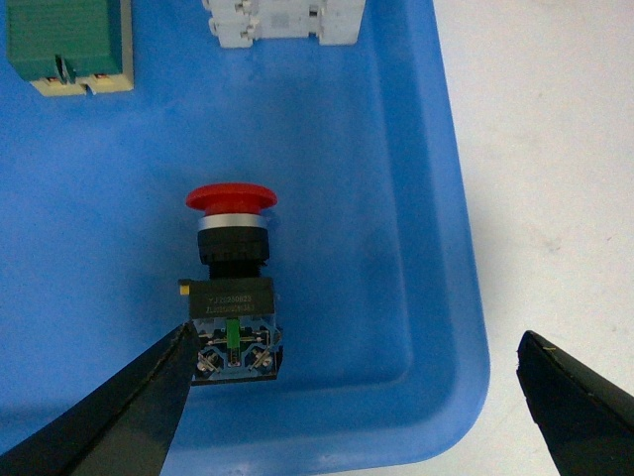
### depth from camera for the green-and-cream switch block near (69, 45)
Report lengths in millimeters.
Maybe 171 millimeters.

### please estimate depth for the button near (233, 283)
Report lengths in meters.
0.152 meters, roughly.

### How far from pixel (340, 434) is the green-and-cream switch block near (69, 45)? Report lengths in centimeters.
Best guess: 19.7 centimeters.

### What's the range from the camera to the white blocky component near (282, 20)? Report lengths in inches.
I'd say 7.8 inches.

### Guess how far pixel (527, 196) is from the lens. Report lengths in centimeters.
It's roughly 20.6 centimeters from the lens.

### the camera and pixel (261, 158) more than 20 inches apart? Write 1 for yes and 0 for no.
0

